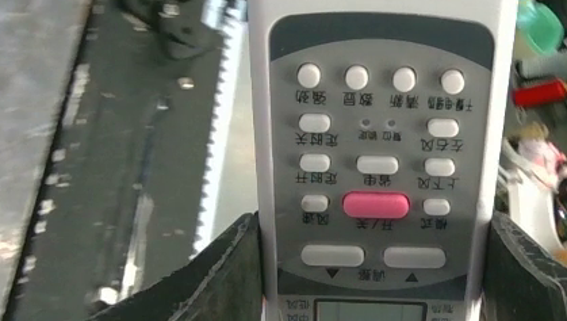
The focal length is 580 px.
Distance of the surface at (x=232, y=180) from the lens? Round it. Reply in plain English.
The estimated depth of the surface at (x=232, y=180) from the camera is 48 cm.
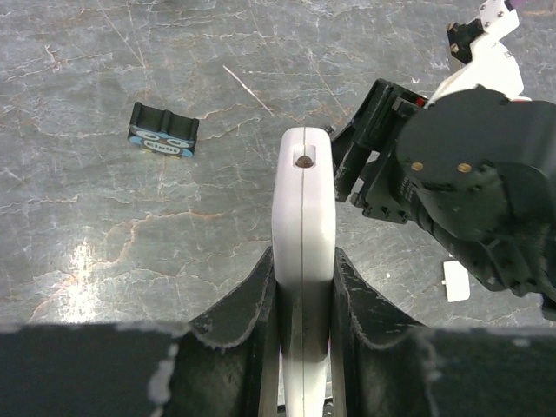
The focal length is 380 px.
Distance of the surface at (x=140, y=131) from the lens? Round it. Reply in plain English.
The estimated depth of the surface at (x=140, y=131) from the camera is 29 cm.
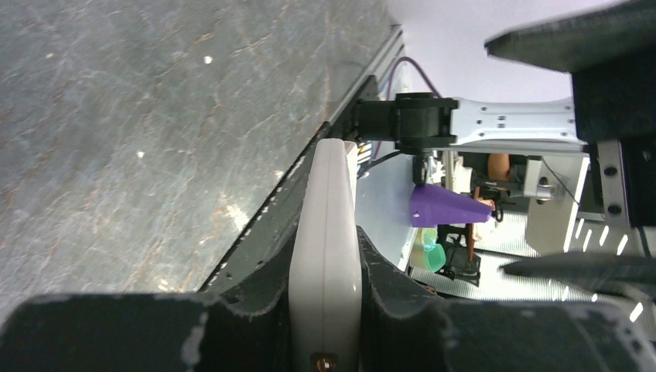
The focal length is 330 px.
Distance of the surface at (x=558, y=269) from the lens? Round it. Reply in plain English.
The estimated depth of the surface at (x=558, y=269) from the camera is 12 cm.
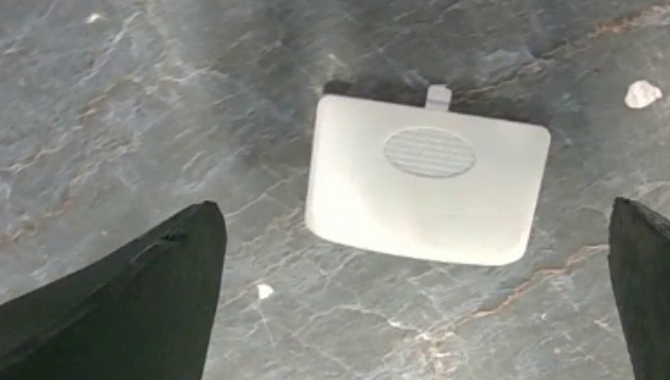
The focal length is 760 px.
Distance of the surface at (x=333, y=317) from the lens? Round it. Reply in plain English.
The estimated depth of the surface at (x=333, y=317) from the camera is 19 cm.
